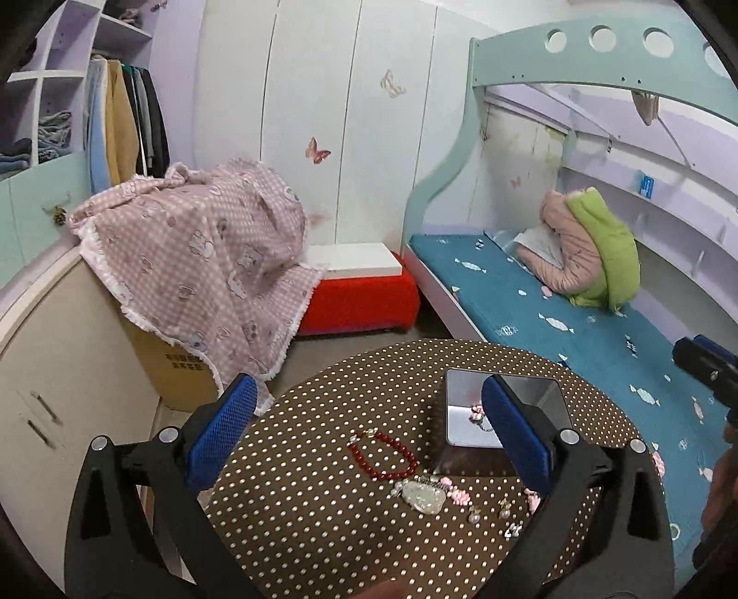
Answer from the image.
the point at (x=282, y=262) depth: 1.06 metres
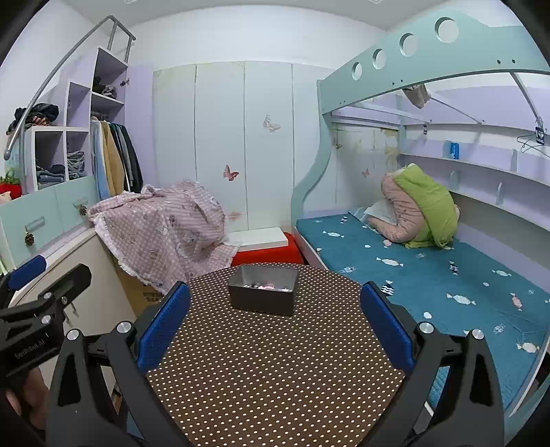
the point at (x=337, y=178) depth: 1.80 metres
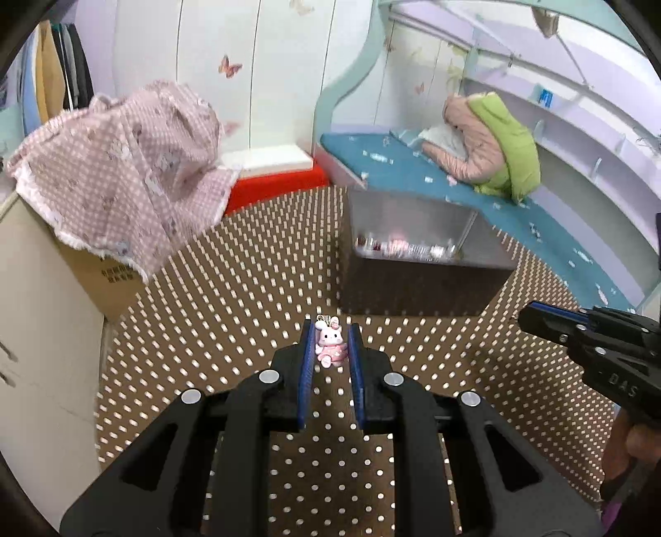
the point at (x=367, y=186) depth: 1.00 metres
